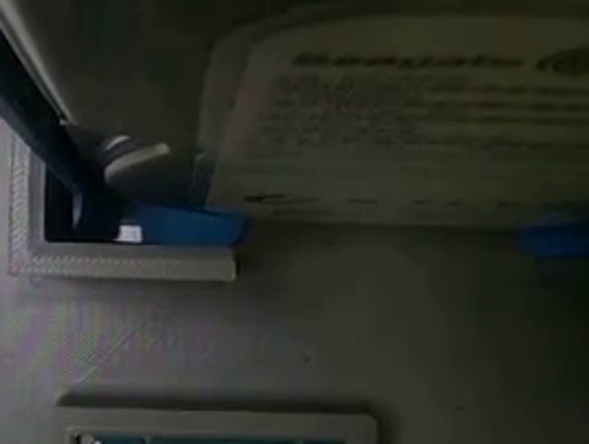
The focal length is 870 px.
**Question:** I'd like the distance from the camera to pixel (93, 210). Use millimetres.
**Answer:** approximately 133 mm

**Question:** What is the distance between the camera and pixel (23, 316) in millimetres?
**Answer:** approximately 156 mm

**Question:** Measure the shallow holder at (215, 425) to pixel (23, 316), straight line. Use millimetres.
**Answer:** approximately 41 mm

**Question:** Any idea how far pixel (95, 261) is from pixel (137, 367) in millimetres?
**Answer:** approximately 40 mm

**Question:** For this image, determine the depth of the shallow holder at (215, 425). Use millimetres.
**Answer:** approximately 151 mm

